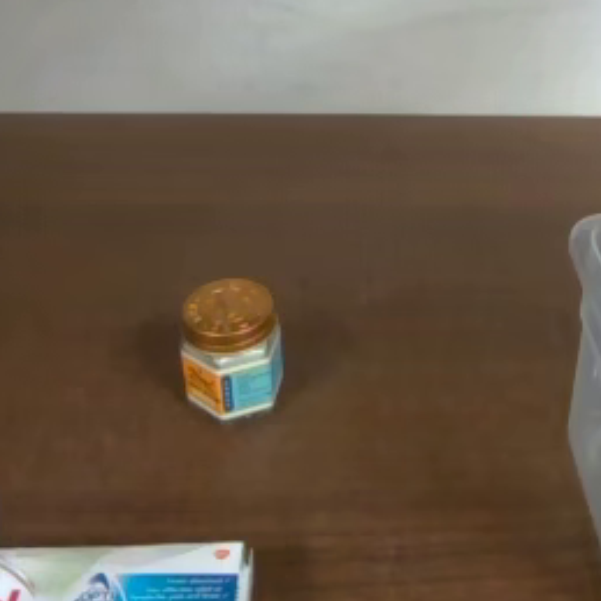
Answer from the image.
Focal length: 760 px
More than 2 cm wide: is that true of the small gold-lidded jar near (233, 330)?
yes
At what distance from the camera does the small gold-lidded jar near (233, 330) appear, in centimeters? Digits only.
31.8
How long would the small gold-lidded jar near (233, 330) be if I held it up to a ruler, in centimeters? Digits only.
6.1
